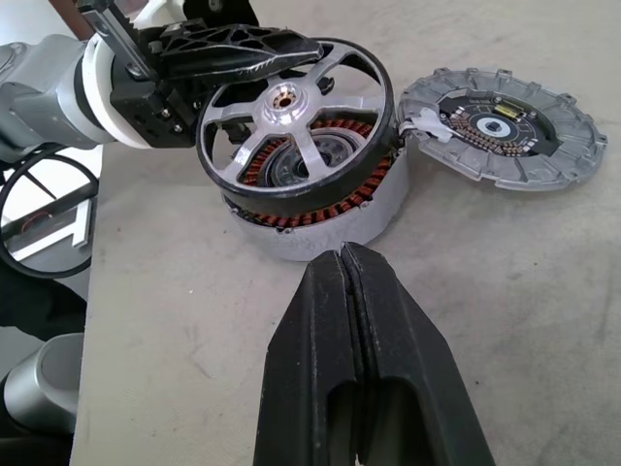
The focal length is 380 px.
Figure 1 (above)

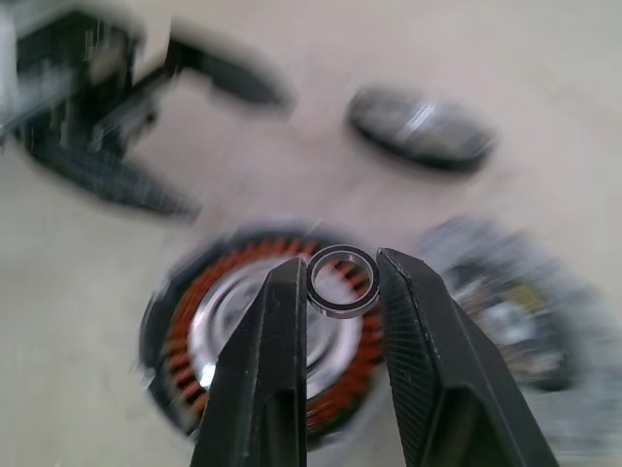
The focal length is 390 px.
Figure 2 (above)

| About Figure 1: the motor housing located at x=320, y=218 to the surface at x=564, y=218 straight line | 4 in |
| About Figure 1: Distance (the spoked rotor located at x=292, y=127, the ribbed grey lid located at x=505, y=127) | 4 in |
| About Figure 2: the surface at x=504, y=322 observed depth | 6 in |
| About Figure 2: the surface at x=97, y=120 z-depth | 7 in |
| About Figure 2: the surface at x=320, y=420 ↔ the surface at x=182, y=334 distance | 2 in |
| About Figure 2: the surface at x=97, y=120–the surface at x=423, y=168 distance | 7 in |
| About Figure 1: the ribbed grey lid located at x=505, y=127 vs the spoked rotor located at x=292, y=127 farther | the ribbed grey lid |
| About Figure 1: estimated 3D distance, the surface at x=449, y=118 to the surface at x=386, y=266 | 4 in |
